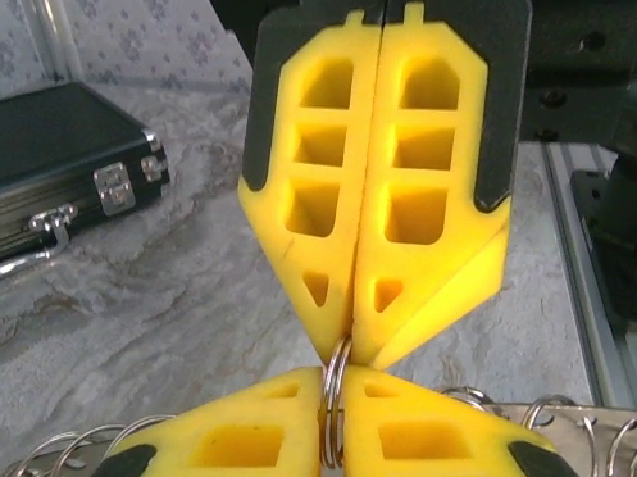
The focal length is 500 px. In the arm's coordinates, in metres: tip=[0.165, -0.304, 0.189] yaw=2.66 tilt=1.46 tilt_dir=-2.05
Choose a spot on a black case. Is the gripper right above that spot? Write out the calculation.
Black case: at (9, 175)
Spot straight below the gripper: (328, 394)
Error right in the picture ≈ -0.241 m
Error up in the picture ≈ 0.269 m
Picture right, in the arm's axes = (cos(yaw), sin(yaw)) = (cos(2.66), sin(2.66)) = (-0.886, 0.463)
Picture up, in the arm's axes = (-sin(yaw), cos(yaw)) = (-0.463, -0.886)
Move = error right × picture right + error up × picture up = -0.241 × (-0.886, 0.463) + 0.269 × (-0.463, -0.886) = (0.089, -0.350) m
New position = tip + move = (0.165, -0.304) + (0.089, -0.350) = (0.254, -0.654) m
Distance to move = √(0.089² + (-0.350)²) = 0.361 m
Lined up (within 0.02 m)? 0.361 ≥ 0.02, so no
